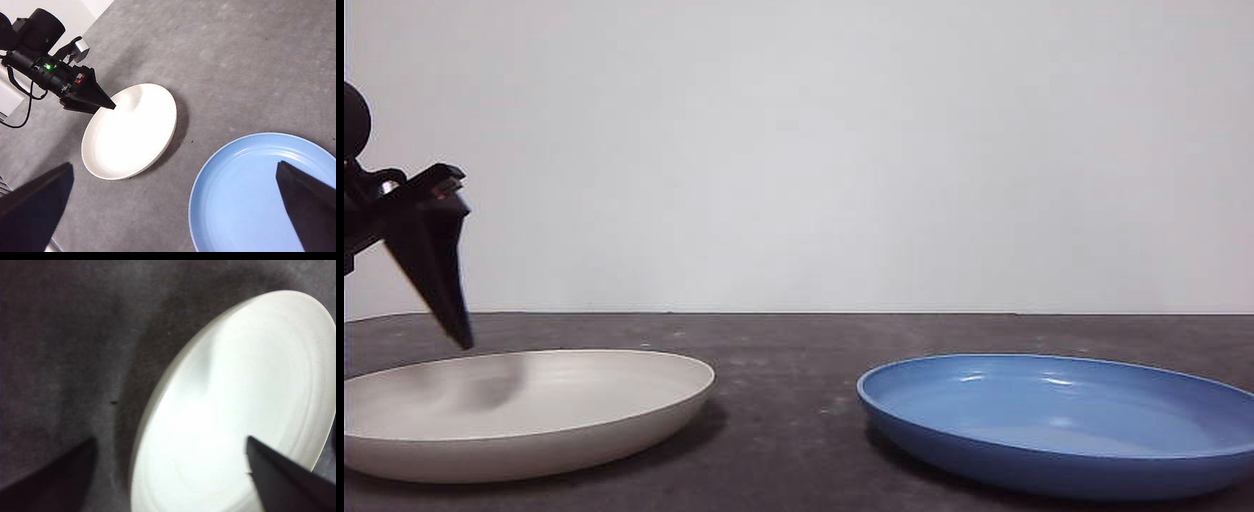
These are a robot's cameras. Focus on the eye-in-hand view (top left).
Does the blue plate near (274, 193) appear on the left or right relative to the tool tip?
right
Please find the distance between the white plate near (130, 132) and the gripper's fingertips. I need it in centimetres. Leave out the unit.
40.2
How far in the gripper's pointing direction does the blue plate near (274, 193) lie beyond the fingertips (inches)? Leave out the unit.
7.2
